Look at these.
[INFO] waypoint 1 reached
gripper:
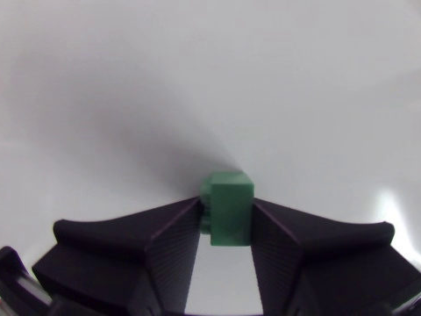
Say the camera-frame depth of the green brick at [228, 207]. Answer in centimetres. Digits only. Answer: 9.1
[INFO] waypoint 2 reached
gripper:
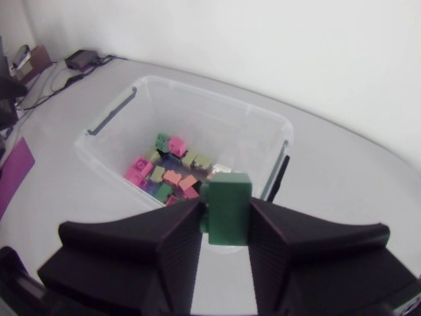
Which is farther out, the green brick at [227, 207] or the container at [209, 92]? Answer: container
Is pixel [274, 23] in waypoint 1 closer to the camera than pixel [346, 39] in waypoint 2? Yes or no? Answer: Yes
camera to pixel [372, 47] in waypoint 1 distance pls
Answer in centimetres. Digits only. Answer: 10.5
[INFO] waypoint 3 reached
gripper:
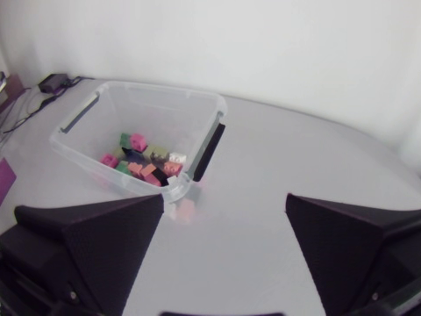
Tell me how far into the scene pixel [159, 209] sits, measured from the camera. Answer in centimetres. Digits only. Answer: 11.0
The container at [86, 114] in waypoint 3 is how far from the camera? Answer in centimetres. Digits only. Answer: 34.8
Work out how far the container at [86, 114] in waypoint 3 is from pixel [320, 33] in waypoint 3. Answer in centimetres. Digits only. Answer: 56.3
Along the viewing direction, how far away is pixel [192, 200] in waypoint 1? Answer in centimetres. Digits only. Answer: 9.4
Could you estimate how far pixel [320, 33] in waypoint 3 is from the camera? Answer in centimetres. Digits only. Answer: 36.0
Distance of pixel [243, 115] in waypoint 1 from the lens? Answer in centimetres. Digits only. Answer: 11.5
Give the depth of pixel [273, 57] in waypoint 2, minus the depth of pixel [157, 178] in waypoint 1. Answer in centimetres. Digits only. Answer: 33.2
